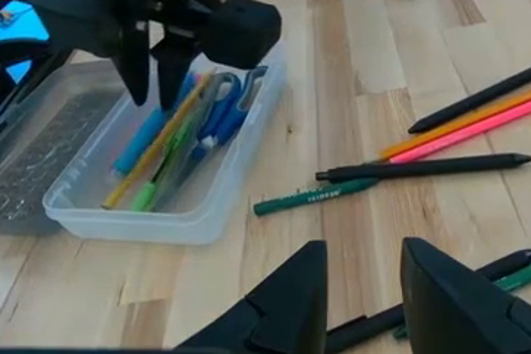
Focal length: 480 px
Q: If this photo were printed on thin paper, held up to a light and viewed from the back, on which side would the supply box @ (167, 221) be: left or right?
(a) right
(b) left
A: a
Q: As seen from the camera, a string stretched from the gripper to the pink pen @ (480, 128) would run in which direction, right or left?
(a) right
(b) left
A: a
